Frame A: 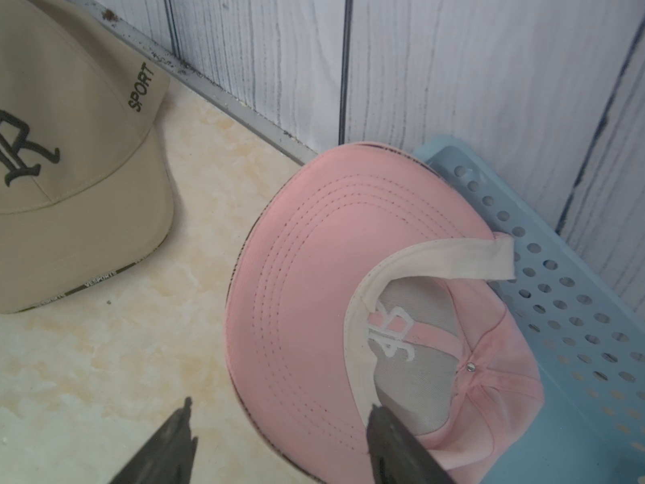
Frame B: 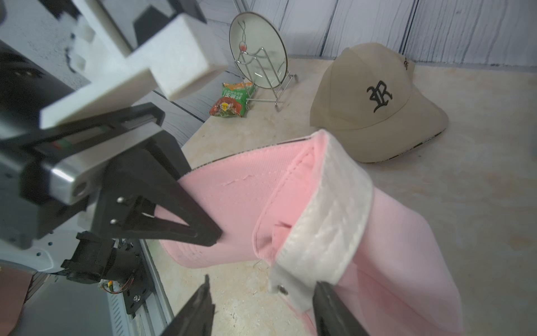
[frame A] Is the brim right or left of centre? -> left
